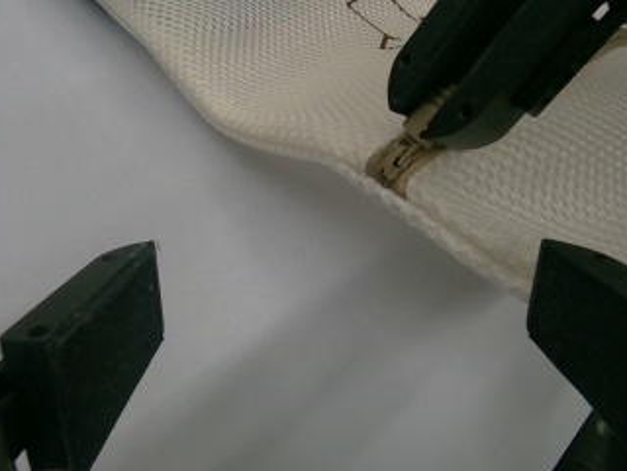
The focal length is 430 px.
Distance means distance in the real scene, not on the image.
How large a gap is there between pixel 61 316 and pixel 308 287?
0.100 metres

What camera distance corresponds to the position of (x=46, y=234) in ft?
0.493

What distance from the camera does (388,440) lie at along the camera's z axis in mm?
130

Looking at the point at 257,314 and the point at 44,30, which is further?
the point at 44,30

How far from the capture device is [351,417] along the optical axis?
132 mm

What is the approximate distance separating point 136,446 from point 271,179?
0.356 feet

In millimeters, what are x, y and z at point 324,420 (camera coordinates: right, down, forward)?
(3, 57, 130)

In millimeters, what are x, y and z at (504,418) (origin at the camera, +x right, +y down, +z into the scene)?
(63, 61, 142)

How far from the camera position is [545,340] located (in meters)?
0.091

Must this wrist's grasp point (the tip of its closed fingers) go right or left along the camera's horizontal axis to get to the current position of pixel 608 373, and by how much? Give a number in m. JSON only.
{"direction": "right", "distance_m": 0.045}

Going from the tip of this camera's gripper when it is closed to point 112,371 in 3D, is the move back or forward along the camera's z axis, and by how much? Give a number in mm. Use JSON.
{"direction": "back", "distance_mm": 43}

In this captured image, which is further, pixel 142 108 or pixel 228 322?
pixel 142 108

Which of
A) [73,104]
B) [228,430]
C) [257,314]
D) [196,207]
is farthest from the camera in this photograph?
[73,104]

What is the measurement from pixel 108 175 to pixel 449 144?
5.22 inches

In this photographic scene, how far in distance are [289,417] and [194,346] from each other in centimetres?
3.7

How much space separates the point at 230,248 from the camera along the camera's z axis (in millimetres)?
158

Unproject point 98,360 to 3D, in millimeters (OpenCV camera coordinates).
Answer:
(-34, 20, 66)

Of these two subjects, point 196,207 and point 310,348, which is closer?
point 310,348

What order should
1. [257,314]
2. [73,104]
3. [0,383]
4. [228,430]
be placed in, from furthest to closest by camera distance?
[73,104] > [257,314] > [228,430] > [0,383]

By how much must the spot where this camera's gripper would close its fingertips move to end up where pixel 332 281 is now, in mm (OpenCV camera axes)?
(1, 9, 43)

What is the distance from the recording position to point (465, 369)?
14.7cm

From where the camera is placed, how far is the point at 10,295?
0.136 m

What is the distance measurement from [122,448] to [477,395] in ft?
0.367

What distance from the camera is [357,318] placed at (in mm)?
151

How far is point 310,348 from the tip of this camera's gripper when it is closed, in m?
0.042

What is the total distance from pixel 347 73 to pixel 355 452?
16.7cm

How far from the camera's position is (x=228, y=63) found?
194 millimetres
